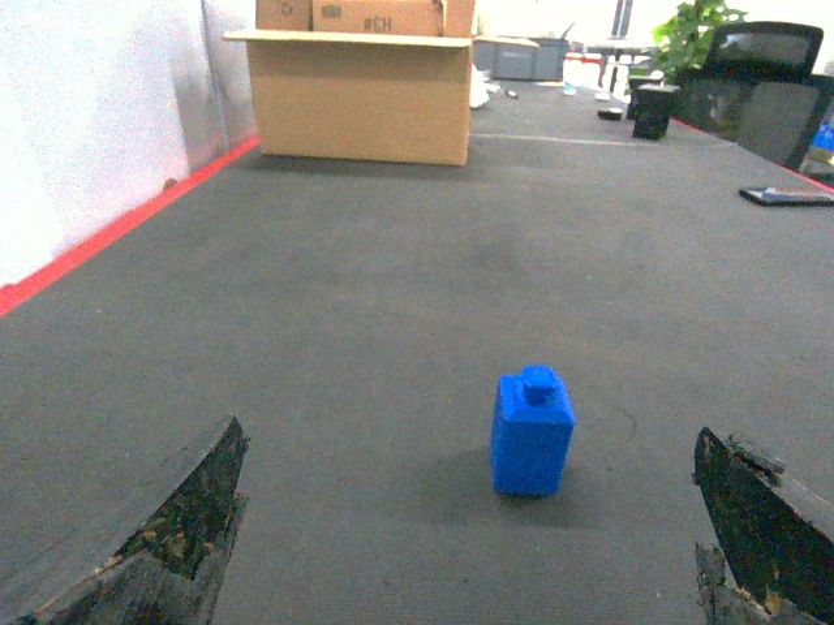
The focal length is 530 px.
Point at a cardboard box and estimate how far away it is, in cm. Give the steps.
Position in the image: (421, 18)
Edge pixels: (313, 18), (443, 18)
Size in the image = 443 - 313 = 130 px
Actual size ≈ 26.0 cm
Distance = focal length · actual size / size in the image = 530 · 26.0 / 130 = 106.0 cm
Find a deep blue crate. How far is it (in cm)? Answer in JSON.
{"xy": [534, 422], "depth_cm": 33.2}
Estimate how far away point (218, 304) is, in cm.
59.2
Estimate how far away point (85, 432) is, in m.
0.410
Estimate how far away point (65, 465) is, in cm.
38.1
